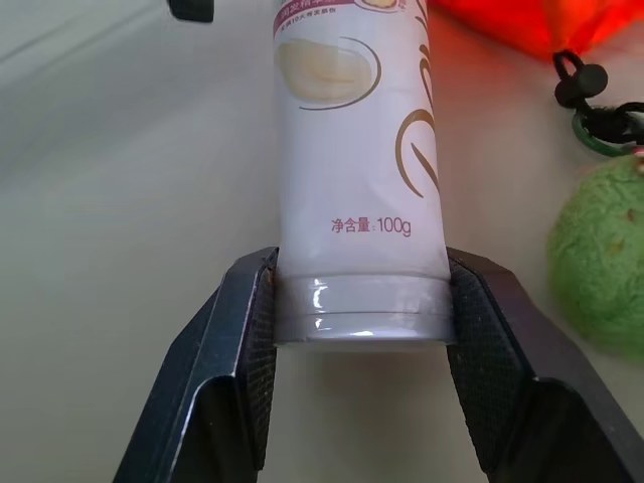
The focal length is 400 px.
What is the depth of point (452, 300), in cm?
8.3
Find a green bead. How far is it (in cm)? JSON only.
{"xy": [596, 242], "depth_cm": 9.0}
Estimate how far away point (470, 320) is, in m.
0.075
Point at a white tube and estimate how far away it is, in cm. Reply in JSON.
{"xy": [363, 267], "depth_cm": 7.9}
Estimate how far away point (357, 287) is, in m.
0.077
